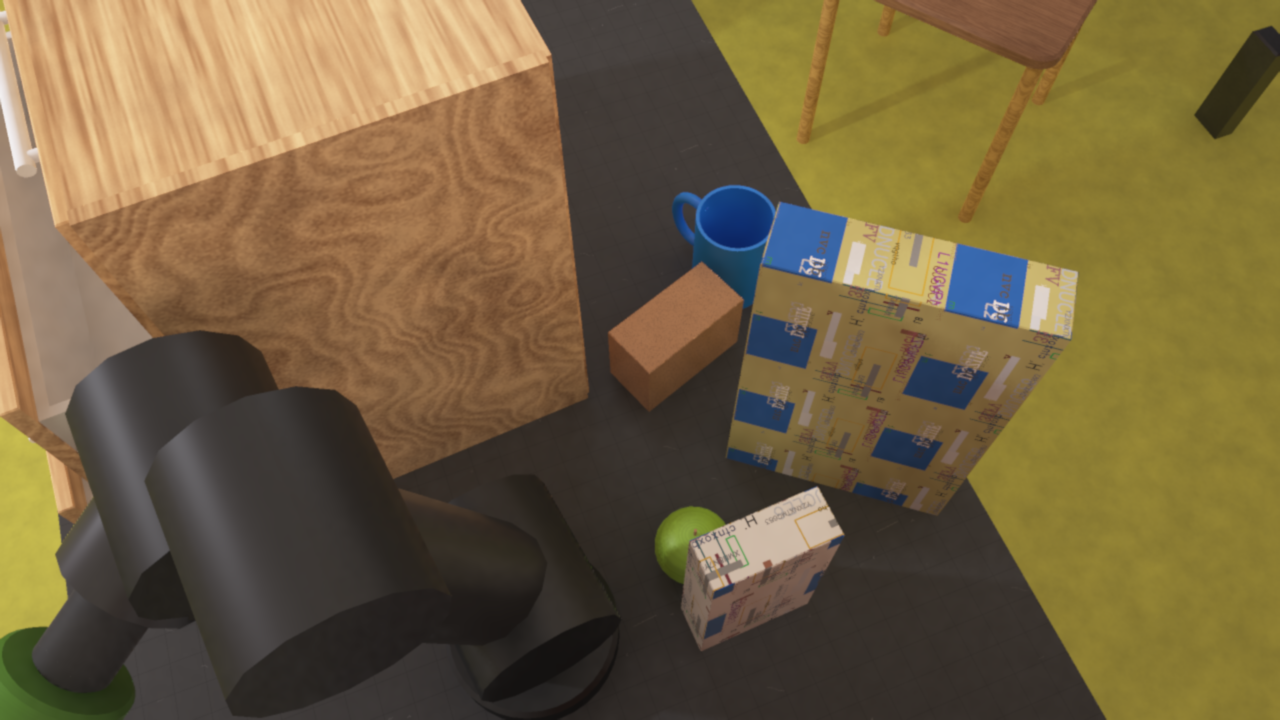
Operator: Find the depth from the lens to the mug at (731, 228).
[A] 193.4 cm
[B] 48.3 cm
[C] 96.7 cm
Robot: [C]
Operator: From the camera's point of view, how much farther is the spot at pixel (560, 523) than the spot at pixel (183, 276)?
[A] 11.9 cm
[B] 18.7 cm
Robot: [A]
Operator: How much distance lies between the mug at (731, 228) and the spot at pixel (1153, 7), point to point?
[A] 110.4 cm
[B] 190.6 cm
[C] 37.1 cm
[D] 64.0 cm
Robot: [B]
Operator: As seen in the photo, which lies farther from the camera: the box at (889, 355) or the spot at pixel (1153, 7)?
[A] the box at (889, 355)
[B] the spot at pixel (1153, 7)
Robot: [B]
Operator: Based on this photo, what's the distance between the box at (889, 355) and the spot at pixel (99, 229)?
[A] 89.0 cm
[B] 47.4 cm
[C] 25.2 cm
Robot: [B]
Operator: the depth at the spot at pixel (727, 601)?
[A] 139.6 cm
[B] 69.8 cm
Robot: [B]
